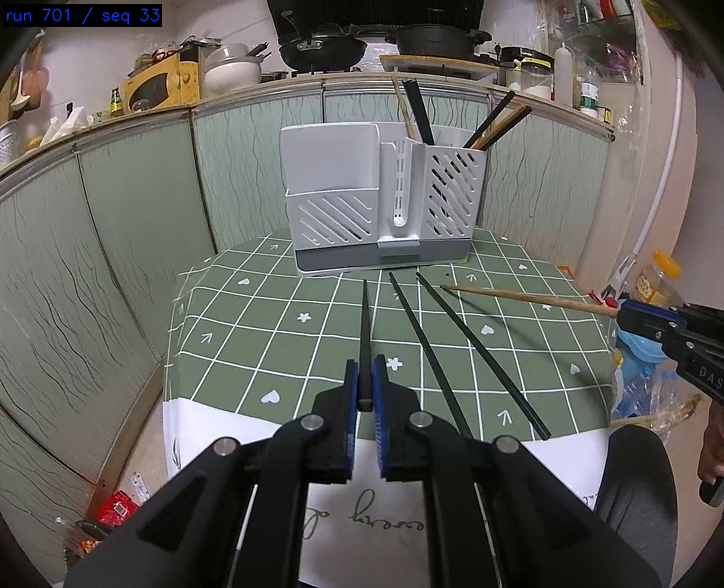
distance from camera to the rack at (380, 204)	12.1 inches
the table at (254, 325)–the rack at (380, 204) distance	7.7 inches
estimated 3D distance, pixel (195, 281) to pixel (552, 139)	35.4 inches
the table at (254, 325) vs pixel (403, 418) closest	pixel (403, 418)
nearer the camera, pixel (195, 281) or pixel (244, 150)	pixel (195, 281)
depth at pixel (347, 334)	10.5 inches
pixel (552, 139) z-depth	21.4 inches
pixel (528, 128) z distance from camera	21.4 inches
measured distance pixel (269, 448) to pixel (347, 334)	7.9 inches
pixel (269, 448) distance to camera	2.6 inches
